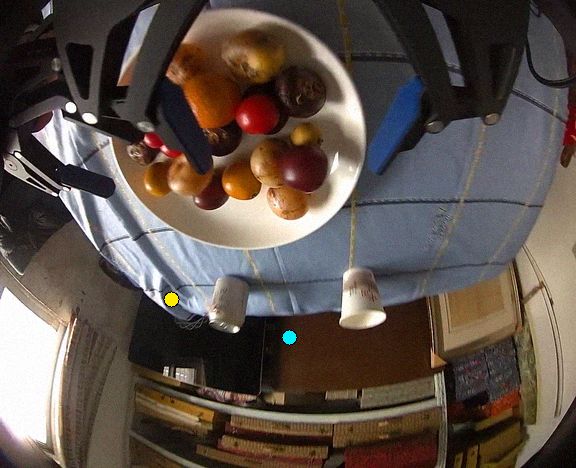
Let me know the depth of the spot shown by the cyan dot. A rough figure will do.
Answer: 1076 millimetres
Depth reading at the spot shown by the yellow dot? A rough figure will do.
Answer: 475 millimetres
